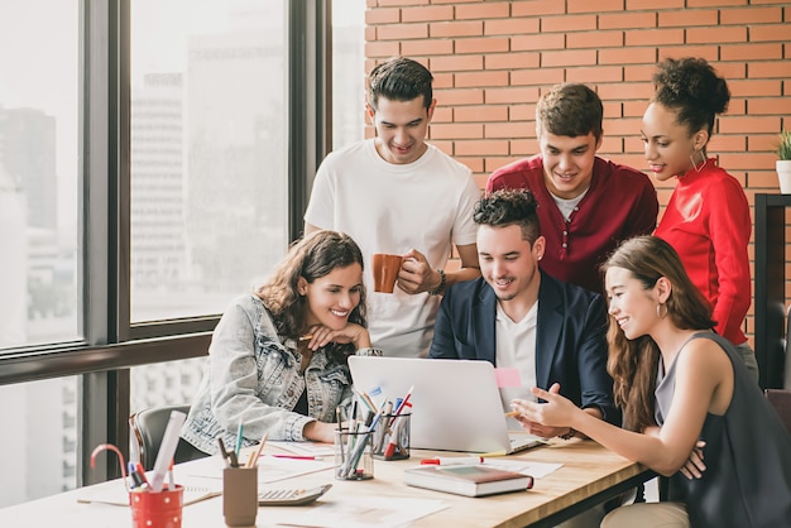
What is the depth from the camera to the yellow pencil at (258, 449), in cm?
212.3
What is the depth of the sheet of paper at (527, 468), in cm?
261.5
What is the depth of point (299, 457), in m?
2.758
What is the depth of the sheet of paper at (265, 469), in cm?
262.3
